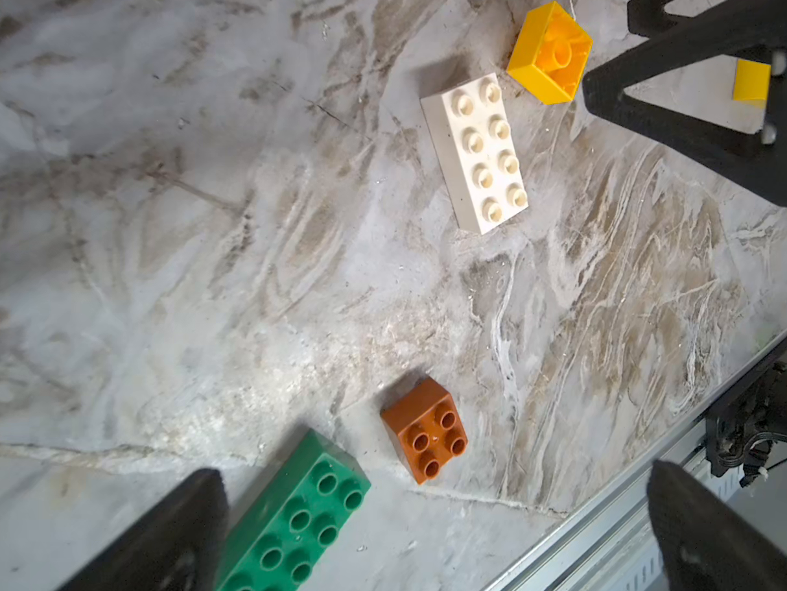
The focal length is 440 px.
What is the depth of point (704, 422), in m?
0.40
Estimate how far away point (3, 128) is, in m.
0.13
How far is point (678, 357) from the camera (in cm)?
35.6
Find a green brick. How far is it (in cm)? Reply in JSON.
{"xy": [282, 536], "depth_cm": 18.0}
